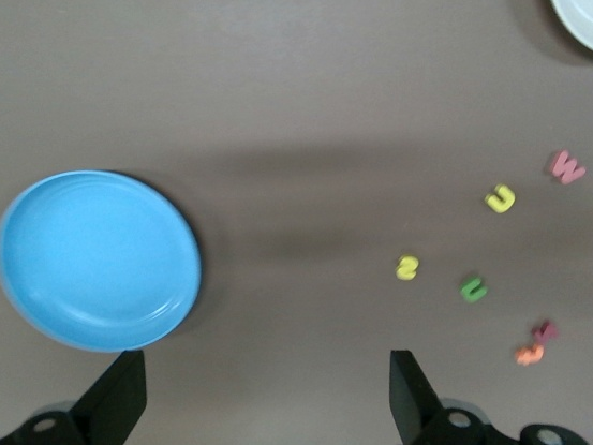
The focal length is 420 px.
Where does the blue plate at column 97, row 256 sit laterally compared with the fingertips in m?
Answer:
0.196 metres left
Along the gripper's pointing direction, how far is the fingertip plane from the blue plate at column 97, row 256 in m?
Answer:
0.264 metres
